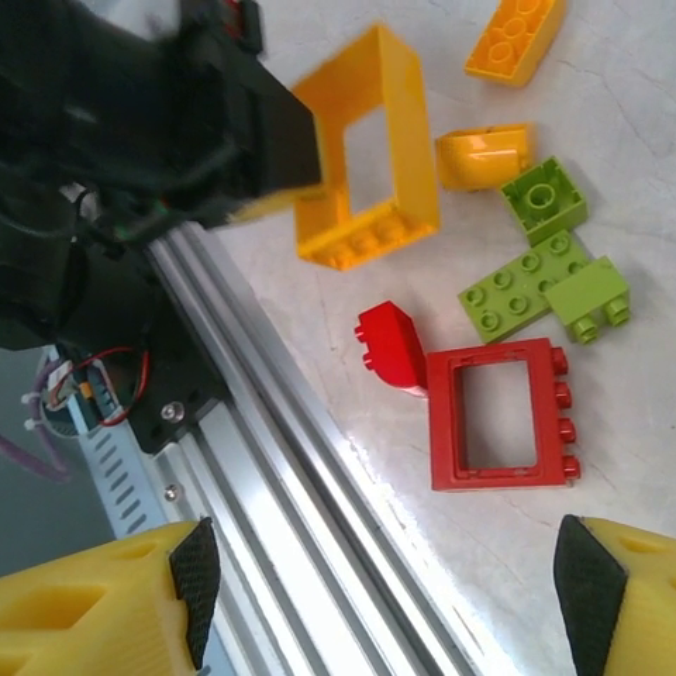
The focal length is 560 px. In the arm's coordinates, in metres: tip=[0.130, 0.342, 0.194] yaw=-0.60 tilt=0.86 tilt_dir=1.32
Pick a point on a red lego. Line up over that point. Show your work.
Red lego: pixel (554, 468)
Spot straight below the gripper: (533, 535)
Gap right in the image ≈ 0.015 m
Gap up in the image ≈ 0.026 m
Image right, in the arm's axes = (cos(yaw), sin(yaw)) = (cos(-0.60), sin(-0.60)) = (0.825, -0.565)
Image up, in the arm's axes = (-sin(yaw), cos(yaw)) = (0.565, 0.825)
Move = gap right · image right + gap up · image up = 0.015 · (0.825, -0.565) + 0.026 · (0.565, 0.825) = (0.027, 0.013) m
New position = tip + move = (0.130, 0.342) + (0.027, 0.013) = (0.157, 0.355) m
Distance to move = √(0.027² + 0.013²) = 0.030 m
Already lined up (within 0.02 m)? 0.030 ≥ 0.02, so no
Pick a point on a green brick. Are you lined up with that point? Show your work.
Green brick: pixel (544, 197)
Spot straight below the gripper: (533, 535)
Gap right in the image ≈ 0.024 m
Gap up in the image ≈ 0.161 m
Image right, in the arm's axes = (cos(yaw), sin(yaw)) = (cos(-0.60), sin(-0.60)) = (0.825, -0.565)
Image up, in the arm's axes = (-sin(yaw), cos(yaw)) = (0.565, 0.825)
Move = gap right · image right + gap up · image up = 0.024 · (0.825, -0.565) + 0.161 · (0.565, 0.825) = (0.111, 0.119) m
New position = tip + move = (0.130, 0.342) + (0.111, 0.119) = (0.241, 0.461) m
Distance to move = √(0.111² + 0.119²) = 0.163 m
Lined up (within 0.02 m)? 0.163 ≥ 0.02, so no
